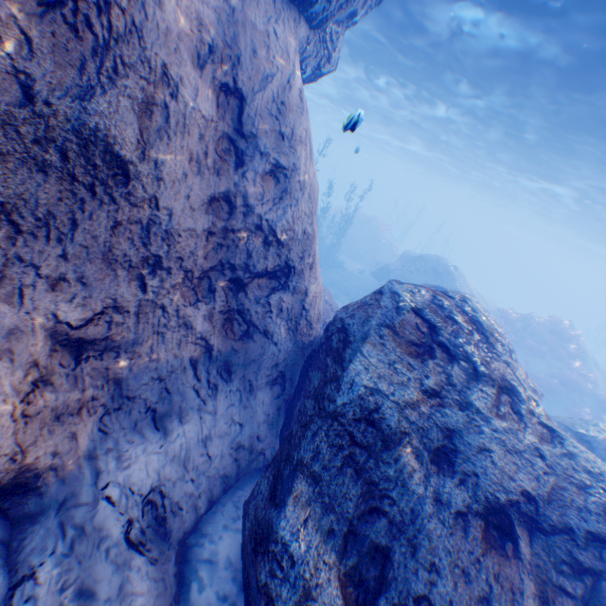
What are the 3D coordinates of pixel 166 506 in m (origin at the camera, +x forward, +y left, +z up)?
(4.14, 1.87, -2.77)

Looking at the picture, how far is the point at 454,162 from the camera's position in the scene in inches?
1212

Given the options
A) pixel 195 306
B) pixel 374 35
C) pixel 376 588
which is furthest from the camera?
pixel 374 35

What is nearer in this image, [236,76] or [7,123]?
[7,123]

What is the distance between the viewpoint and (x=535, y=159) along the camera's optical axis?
19.4 meters

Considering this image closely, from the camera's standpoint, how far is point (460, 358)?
498cm

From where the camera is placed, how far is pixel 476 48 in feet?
37.1

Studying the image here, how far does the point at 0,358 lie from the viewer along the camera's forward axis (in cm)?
265

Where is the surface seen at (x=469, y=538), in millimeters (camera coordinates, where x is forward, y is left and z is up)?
(3699, -2029, -2873)

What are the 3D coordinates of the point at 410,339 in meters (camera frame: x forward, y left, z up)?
(4.89, -1.73, -0.59)

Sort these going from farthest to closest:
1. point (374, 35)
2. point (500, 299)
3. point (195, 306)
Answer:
point (500, 299) → point (374, 35) → point (195, 306)

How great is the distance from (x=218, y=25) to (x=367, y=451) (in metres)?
6.06

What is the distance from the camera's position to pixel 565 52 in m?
9.43

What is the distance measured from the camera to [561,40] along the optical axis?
903 centimetres

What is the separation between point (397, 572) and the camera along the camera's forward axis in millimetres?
3408

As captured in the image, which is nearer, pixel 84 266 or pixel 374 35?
pixel 84 266

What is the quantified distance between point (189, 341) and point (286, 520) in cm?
281

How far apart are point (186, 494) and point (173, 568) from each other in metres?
0.82

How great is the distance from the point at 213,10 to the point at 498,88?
14464mm

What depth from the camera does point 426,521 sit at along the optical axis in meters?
3.64

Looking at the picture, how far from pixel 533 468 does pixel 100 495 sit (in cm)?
581

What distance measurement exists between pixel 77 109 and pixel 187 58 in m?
1.78

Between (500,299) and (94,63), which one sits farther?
(500,299)
